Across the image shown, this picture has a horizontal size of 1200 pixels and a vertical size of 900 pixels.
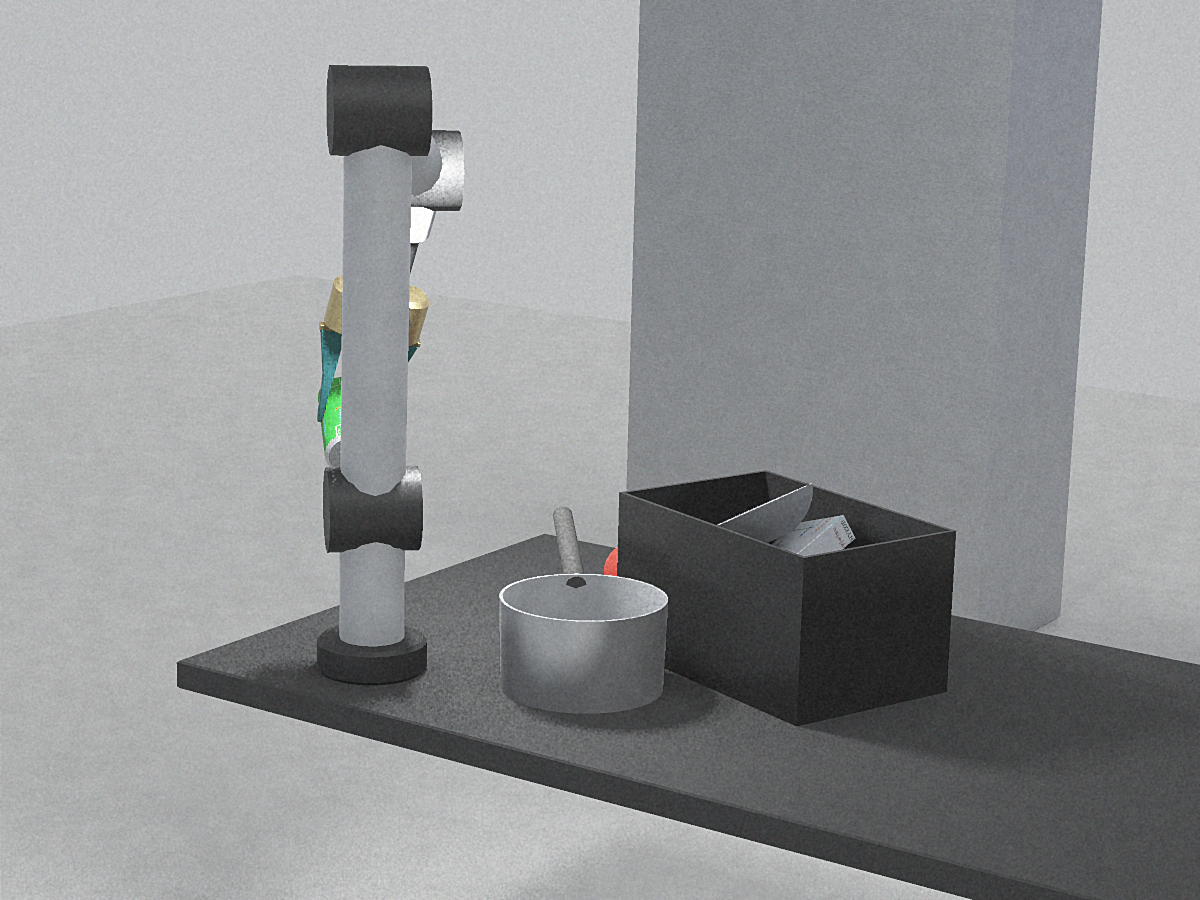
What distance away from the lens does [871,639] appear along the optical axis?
2447mm

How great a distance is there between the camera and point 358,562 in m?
2.49

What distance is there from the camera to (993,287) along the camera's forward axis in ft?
14.64

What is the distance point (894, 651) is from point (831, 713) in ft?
0.31

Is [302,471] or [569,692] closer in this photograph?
[569,692]

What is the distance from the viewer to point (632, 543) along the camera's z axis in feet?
8.53

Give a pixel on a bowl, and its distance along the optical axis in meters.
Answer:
(773,516), 2.507 meters

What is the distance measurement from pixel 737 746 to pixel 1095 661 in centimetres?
49.3

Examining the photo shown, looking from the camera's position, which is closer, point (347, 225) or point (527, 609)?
point (347, 225)

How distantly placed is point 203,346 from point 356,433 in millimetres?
5156

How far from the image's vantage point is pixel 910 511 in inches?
182.57

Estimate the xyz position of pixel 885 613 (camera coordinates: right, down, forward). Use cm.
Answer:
(28.2, 16.2, 245.1)

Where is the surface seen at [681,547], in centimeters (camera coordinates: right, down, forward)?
(8.3, 10.0, 253.0)

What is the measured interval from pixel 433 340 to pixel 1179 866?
18.853 feet

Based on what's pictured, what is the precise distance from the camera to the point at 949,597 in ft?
8.20

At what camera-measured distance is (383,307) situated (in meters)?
2.41

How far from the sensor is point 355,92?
233.4 cm

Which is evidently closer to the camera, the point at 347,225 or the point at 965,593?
the point at 347,225
